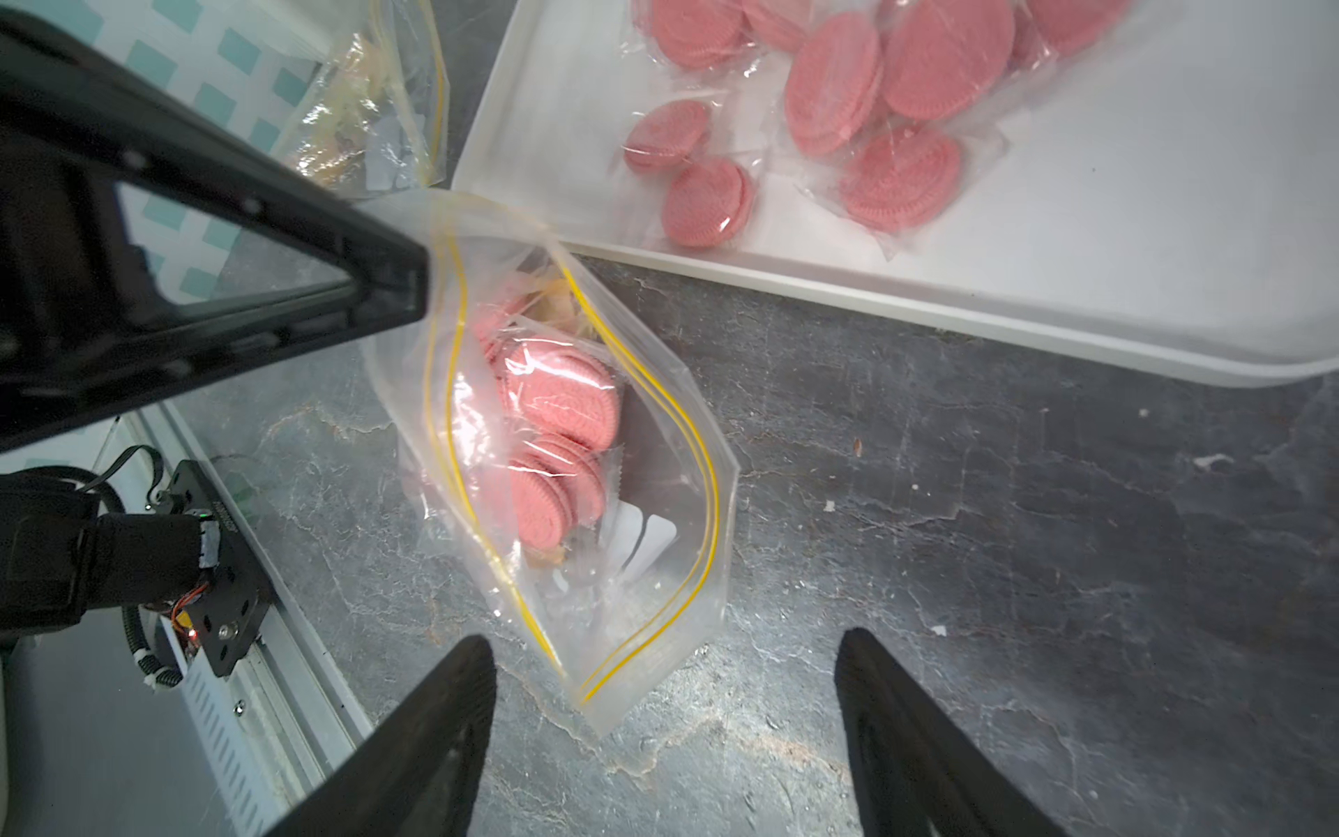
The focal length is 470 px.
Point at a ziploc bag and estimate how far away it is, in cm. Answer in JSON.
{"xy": [607, 408], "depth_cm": 17.9}
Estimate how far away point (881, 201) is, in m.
0.190
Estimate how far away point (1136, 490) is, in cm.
15.1
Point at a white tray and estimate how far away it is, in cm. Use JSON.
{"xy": [1141, 245], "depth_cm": 15.9}
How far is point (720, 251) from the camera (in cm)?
23.1
